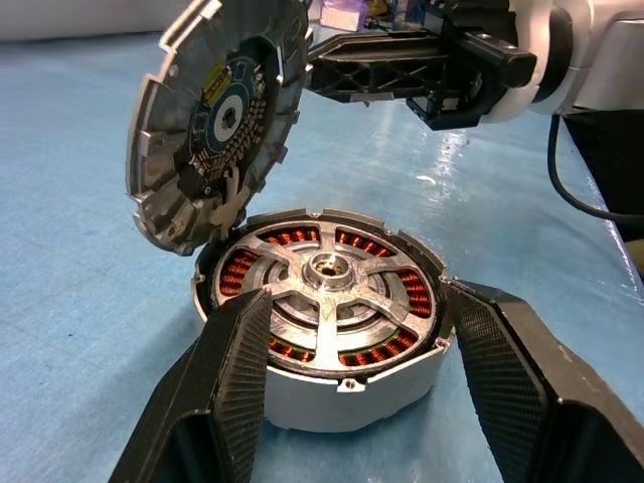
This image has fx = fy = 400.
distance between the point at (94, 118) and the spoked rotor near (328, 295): 10.2in
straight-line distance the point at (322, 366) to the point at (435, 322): 1.6in
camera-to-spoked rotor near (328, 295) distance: 5.1in
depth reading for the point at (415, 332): 4.7in
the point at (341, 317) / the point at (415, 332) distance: 0.9in
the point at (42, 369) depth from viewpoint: 5.0in
